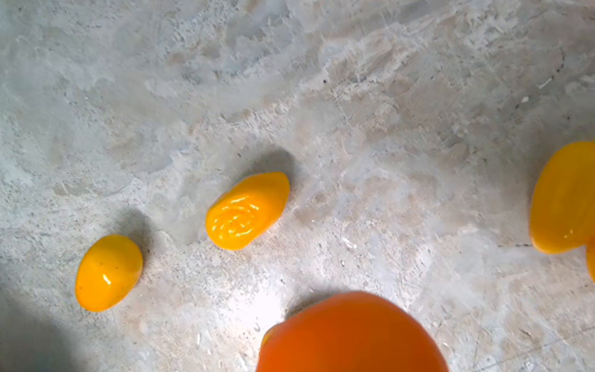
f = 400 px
Query: For this image, determine the depth of the spot at (216, 64). Measure in cm. Digits only.
Result: 18.2
Query: What margin of depth does the spot at (210, 168) have over the spot at (247, 231) (cm)? Digits only.
Result: 2.5
Query: Figure out whether the spot at (154, 110) or the spot at (487, 201) is nearer the camera.
Result: spot at (487, 201)
Query: Need to know the nearer one: the spot at (484, 147) or the spot at (29, 143).
Result: spot at (484, 147)
Query: How distant is the spot at (29, 143) from the spot at (487, 201) (cm)? Digits only.
Result: 22.5
Query: Report the point-to-point distance between the spot at (484, 147) and the spot at (247, 231). Measure in cm. Digits only.
Result: 9.7
